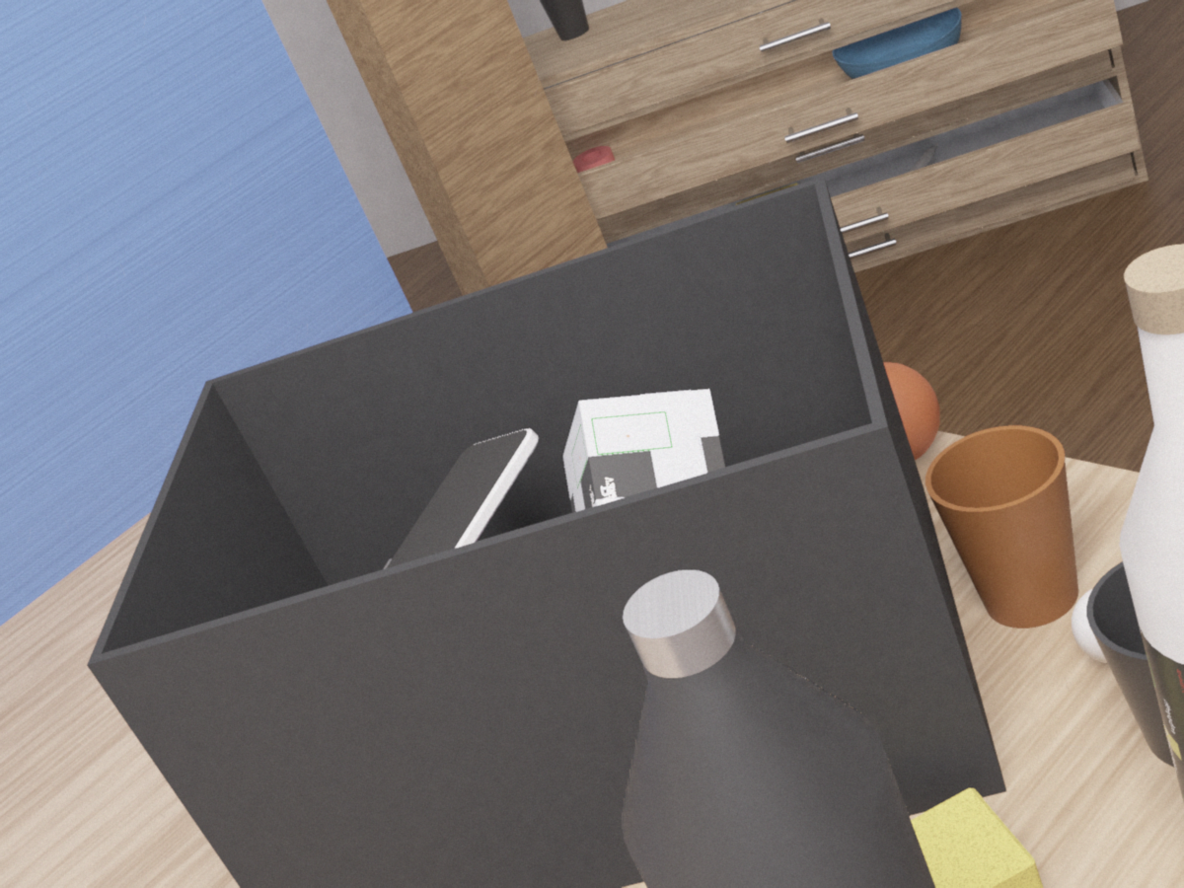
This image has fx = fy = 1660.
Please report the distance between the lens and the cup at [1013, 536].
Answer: 84.4 cm.
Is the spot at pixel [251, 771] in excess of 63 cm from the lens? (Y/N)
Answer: Y.
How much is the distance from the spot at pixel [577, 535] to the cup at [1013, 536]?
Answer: 25.1 cm.
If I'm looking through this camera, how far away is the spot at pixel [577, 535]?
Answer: 72.4 cm.
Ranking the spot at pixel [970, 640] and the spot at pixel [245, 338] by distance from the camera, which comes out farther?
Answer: The spot at pixel [245, 338].
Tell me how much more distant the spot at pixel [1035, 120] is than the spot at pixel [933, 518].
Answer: 163.5 cm.
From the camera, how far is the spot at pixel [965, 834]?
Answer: 74.8 cm.
